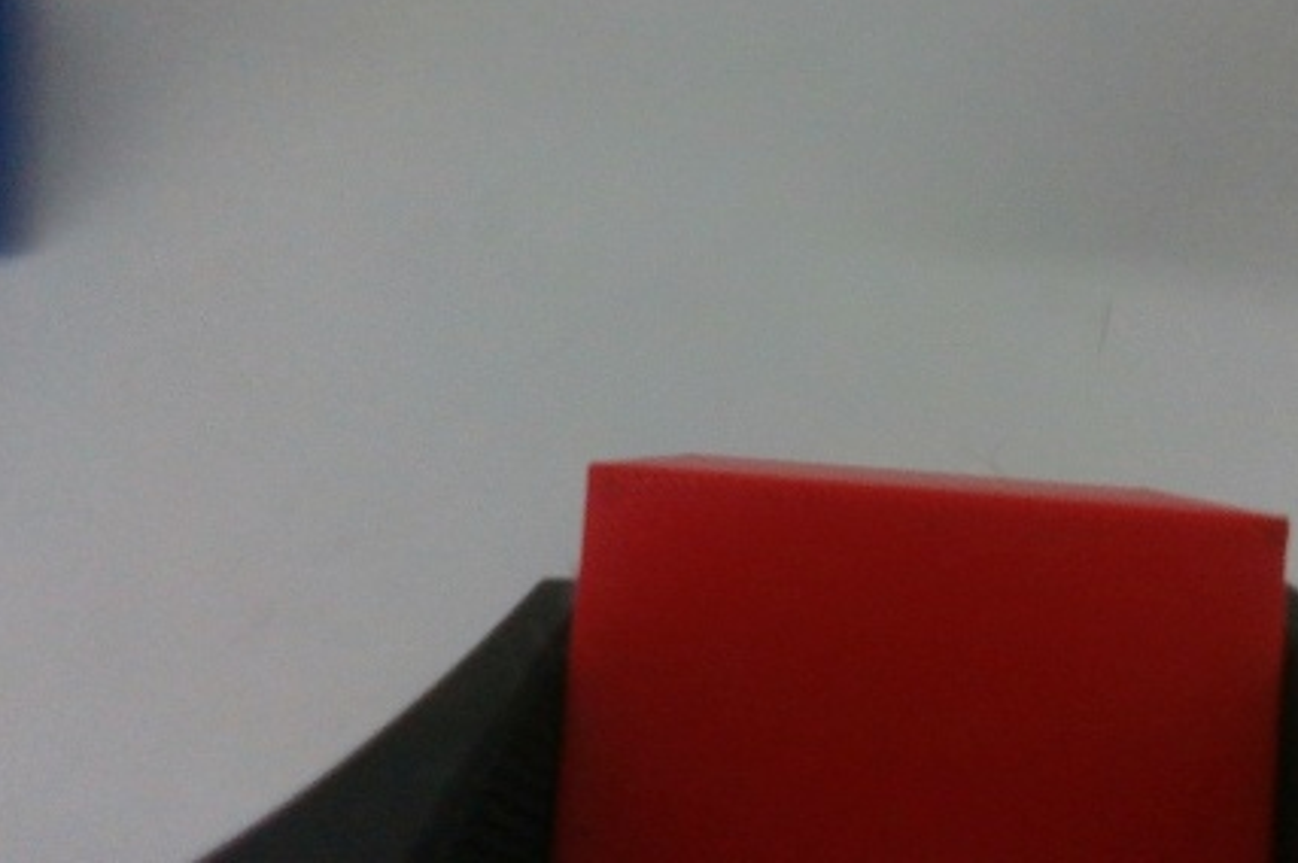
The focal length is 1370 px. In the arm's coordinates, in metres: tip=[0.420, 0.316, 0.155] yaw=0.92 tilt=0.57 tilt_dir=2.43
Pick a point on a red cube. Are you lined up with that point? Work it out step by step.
Red cube: at (922, 651)
Going straight down, the gripper lands at: (901, 679)
Gap right in the image ~ 0.000 m
Gap up in the image ~ 0.002 m
Image right, in the arm's axes = (cos(yaw), sin(yaw)) = (cos(0.92), sin(0.92)) = (0.606, 0.796)
Image up, in the arm's axes = (-sin(yaw), cos(yaw)) = (-0.796, 0.606)
Move = gap right * image right + gap up * image up = 0.000 * (0.606, 0.796) + 0.002 * (-0.796, 0.606) = (-0.002, 0.001) m
Target = tip + move = (0.420, 0.316) + (-0.002, 0.001) = (0.418, 0.317) m
Distance to move = sqrt((-0.002)**2 + 0.001**2) = 0.002 m
Lined up (within 0.02 m)? 0.002 < 0.02, so yes
